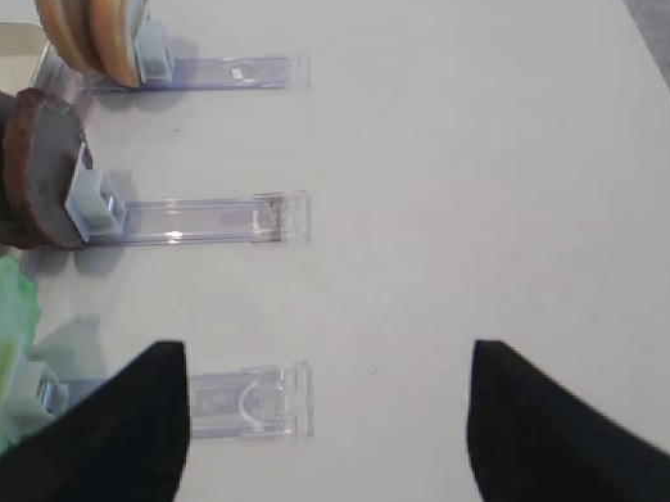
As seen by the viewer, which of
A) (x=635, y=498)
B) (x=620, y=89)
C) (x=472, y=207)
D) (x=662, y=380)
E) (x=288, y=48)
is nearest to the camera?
(x=635, y=498)

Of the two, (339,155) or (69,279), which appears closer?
(69,279)

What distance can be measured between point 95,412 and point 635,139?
444mm

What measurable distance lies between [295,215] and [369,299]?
0.08 metres

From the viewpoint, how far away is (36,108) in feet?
1.09

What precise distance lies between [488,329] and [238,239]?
0.16m

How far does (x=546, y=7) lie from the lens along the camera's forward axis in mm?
542

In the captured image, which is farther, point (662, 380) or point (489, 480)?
point (662, 380)

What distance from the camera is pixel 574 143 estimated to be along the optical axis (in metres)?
0.45

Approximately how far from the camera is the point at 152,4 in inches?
21.77

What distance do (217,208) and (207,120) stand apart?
0.09 m

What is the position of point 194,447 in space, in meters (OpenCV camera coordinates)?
(-0.072, 0.100, 0.320)

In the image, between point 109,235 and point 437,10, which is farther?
point 437,10

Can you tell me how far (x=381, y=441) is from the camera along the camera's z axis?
1.053 ft

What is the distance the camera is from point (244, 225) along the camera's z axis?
405mm

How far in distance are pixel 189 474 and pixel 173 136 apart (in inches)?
9.66

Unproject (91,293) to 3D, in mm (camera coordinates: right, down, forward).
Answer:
(-146, 25, 377)

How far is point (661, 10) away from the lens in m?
2.06

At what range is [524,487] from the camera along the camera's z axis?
9.4cm

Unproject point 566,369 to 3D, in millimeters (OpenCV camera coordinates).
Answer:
(126, 64, 343)

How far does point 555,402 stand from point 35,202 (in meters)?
0.31

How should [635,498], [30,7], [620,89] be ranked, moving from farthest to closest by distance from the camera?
[30,7], [620,89], [635,498]

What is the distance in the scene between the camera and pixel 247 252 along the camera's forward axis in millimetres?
393
